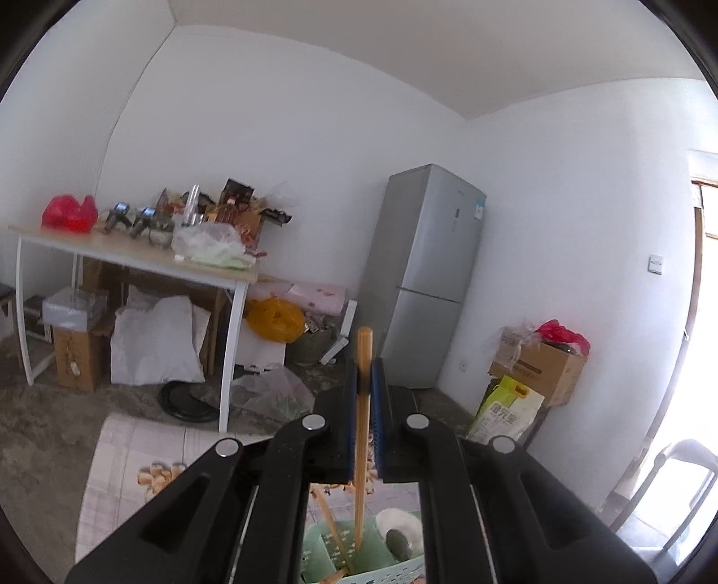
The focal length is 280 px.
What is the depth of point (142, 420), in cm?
34.7
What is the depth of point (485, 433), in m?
1.090
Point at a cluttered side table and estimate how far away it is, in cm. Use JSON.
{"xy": [135, 256], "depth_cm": 63.2}
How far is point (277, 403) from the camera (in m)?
1.207
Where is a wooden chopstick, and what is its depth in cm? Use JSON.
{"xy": [365, 346], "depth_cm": 13.1}
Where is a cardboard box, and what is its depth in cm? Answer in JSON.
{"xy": [539, 364], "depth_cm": 111.4}
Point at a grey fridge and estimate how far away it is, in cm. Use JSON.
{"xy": [426, 274], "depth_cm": 179.2}
